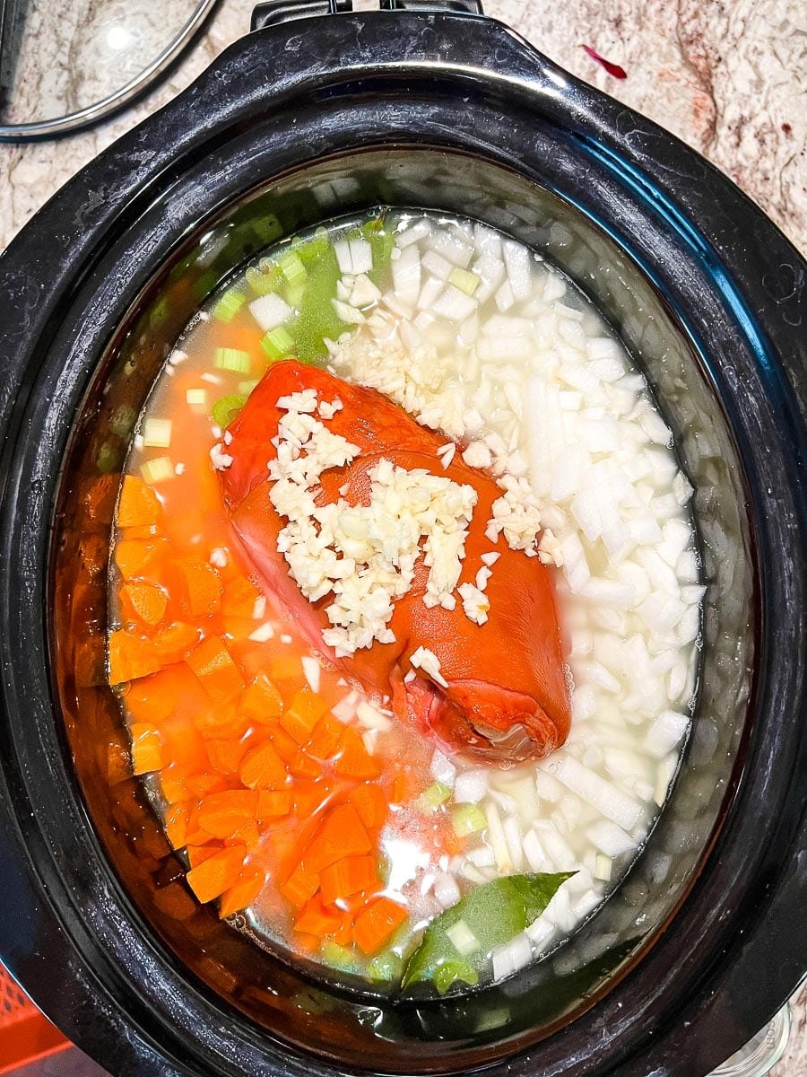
the diced carrot @ (x=337, y=839) width estimate = 14 mm
the orange carrot cube @ (x=215, y=669) measured length = 19 mm
the diced carrot @ (x=337, y=839) end-to-end length = 22 mm
